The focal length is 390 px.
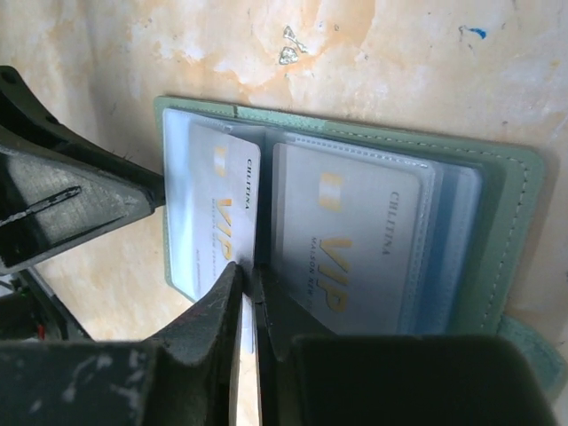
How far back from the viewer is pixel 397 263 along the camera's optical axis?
0.11 m

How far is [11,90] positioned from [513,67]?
0.23 m

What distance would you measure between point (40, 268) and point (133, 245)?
11.43 inches

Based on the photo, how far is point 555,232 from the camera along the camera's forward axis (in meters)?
0.09

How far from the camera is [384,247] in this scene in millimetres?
110

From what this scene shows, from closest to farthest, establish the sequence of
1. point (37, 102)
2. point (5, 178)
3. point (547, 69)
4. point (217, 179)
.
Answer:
1. point (547, 69)
2. point (217, 179)
3. point (5, 178)
4. point (37, 102)

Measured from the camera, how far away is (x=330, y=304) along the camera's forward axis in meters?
0.13

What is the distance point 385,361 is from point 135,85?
0.680ft

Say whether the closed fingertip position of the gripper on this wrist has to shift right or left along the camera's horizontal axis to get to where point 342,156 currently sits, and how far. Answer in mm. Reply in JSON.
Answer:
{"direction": "right", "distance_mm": 30}

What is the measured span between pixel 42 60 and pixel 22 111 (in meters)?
0.13

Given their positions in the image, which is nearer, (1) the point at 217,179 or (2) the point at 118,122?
(1) the point at 217,179

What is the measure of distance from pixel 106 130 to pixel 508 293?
230mm

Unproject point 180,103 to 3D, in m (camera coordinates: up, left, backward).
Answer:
(0.051, 0.048, -0.176)

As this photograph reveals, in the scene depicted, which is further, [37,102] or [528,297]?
[37,102]

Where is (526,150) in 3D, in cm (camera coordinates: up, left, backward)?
(1.4, -5.6, -9.2)

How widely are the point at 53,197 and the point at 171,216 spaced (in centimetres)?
5.6

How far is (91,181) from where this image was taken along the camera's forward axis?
6.74 inches

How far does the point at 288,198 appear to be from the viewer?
0.425 ft

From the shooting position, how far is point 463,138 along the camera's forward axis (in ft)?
0.33

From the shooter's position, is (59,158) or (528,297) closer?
(528,297)

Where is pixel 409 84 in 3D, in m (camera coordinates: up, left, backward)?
(0.035, -0.034, -0.106)

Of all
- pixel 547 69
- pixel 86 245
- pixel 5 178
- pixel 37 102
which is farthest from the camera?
pixel 86 245

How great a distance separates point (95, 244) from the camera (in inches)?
11.76

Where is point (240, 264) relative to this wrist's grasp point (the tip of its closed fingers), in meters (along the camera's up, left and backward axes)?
(0.001, 0.004, -0.002)

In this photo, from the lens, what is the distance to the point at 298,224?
129 mm

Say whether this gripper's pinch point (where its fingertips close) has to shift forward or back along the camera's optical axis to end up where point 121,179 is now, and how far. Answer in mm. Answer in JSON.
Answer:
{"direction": "forward", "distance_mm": 25}

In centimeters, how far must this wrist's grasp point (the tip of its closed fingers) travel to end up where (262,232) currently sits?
1.5
